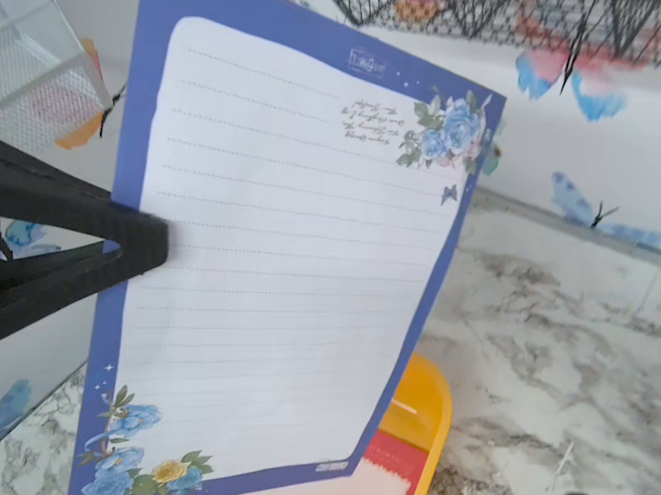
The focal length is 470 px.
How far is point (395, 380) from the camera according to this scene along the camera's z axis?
0.772 ft

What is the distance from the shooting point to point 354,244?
18.9 centimetres

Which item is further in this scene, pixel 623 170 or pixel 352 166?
pixel 623 170

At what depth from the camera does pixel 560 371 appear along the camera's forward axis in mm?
434

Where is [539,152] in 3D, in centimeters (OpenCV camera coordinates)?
(24.3, -10.2, 52.5)

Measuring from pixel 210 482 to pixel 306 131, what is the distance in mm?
156

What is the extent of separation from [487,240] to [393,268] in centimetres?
39.8

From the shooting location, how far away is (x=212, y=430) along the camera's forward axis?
0.202 meters

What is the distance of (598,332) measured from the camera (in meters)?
0.448

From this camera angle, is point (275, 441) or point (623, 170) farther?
point (623, 170)

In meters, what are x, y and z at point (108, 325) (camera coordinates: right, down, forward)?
(-0.075, 0.025, 0.164)

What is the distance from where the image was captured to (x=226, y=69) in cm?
14.2

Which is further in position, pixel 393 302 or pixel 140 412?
pixel 393 302

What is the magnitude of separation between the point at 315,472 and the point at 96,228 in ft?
0.552

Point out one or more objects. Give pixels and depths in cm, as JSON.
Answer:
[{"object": "blue-bordered lined stationery sheet", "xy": [286, 250], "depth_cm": 17.7}]

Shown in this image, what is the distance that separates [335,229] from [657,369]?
1.294 feet

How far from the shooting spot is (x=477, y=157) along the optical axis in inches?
7.75

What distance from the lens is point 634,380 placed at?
40.9 centimetres
